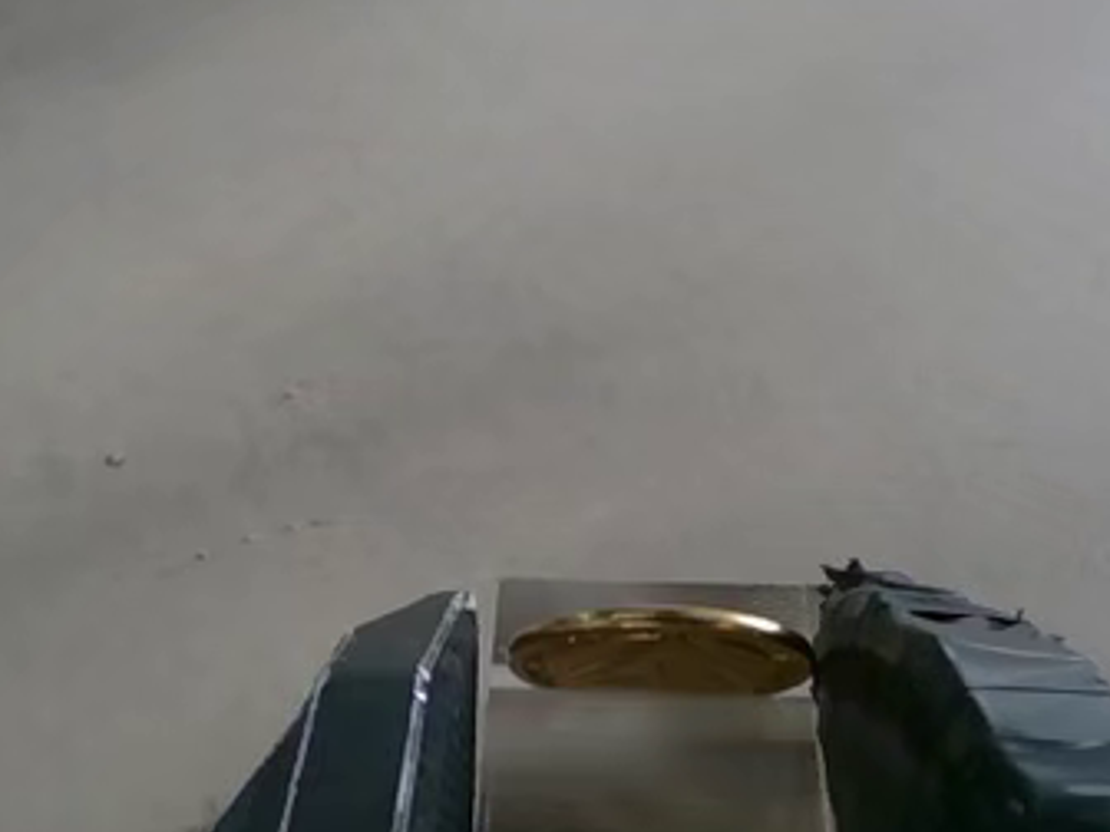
In this picture, how far from the camera is the gold coin at (x=655, y=645) in inches? Leave out the unit.
Answer:
4.0
What would a ruler say the gold coin at (x=655, y=645) is, lengthwise in inches? Leave out the unit.
Answer:
0.9
